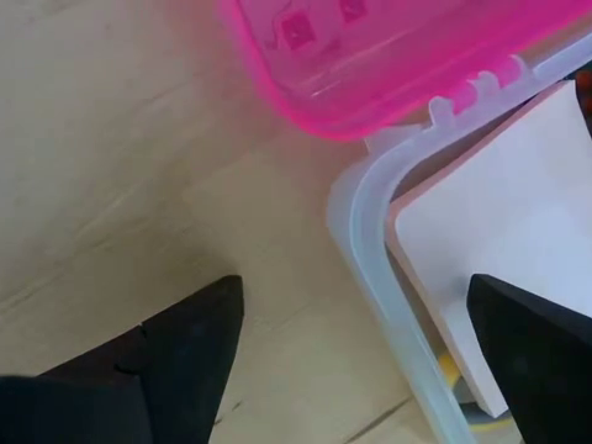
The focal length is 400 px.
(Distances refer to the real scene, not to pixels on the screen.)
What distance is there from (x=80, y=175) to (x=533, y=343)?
0.346ft

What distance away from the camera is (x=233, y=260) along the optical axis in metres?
0.11

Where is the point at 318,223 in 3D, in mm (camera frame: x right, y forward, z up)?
(7, 117, -1)

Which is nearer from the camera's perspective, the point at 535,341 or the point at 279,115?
the point at 535,341

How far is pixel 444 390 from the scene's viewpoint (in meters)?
0.12

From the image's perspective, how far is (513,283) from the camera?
0.12 meters

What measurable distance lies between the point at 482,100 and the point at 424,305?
6.3 centimetres

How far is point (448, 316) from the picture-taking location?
11.7cm

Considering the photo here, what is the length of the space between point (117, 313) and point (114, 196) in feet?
0.10

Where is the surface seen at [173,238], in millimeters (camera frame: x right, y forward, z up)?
(-32, 106, -4)

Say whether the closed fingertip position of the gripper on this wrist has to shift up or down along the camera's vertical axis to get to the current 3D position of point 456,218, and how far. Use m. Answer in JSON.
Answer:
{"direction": "up", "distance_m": 0.021}

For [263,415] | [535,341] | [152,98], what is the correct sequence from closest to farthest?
[535,341] < [152,98] < [263,415]

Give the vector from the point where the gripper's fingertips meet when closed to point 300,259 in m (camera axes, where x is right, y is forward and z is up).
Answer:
(-0.014, 0.008, 0.009)

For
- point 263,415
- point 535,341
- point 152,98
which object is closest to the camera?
point 535,341

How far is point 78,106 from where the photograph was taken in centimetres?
9.4

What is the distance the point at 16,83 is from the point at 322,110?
0.224 ft

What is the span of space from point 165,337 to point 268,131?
0.06 m

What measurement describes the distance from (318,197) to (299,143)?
0.02 meters

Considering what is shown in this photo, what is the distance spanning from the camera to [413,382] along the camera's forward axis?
0.13 m

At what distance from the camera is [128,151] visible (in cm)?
9.9

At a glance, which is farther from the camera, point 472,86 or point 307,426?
point 307,426

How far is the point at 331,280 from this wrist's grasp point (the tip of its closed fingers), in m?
0.01

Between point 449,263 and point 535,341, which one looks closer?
point 535,341

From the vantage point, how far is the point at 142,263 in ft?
0.34

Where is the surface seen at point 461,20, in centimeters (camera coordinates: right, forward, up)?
(4.8, 11.2, 5.8)

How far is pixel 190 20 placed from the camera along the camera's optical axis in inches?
3.88

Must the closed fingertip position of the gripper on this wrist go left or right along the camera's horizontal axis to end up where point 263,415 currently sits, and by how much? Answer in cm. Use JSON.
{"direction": "left", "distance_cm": 2.5}
